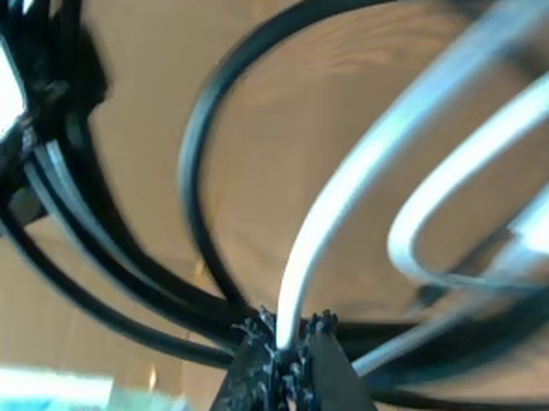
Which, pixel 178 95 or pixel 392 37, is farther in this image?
pixel 178 95

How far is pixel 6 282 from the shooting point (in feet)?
2.891

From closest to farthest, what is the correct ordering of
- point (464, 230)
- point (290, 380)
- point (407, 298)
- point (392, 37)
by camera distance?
point (290, 380)
point (464, 230)
point (407, 298)
point (392, 37)

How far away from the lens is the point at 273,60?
806mm

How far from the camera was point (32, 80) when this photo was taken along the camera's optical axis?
0.322ft

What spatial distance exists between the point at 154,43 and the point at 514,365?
76.0 centimetres

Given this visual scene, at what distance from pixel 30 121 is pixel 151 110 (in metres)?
0.842

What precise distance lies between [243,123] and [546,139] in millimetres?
638

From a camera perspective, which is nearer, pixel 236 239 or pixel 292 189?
pixel 292 189

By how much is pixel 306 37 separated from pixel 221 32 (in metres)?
0.289

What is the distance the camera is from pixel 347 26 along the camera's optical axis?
0.576 metres

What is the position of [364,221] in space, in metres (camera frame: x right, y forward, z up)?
(0.069, 0.467, -0.011)

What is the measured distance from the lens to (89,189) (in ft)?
0.376

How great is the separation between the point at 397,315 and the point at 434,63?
17.2 cm

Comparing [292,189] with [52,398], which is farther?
[52,398]

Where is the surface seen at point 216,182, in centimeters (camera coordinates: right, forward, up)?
(-9.7, 99.9, 4.0)

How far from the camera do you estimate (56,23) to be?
102mm

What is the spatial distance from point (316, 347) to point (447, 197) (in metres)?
0.293

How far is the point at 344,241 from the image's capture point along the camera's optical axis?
1.624 feet

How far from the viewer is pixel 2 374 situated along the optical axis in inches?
35.20

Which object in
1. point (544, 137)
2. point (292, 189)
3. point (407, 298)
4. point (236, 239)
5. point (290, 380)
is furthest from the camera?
point (236, 239)

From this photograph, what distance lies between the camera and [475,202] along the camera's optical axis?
0.338 metres

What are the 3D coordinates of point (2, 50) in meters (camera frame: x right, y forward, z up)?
(-0.044, 0.095, 0.025)
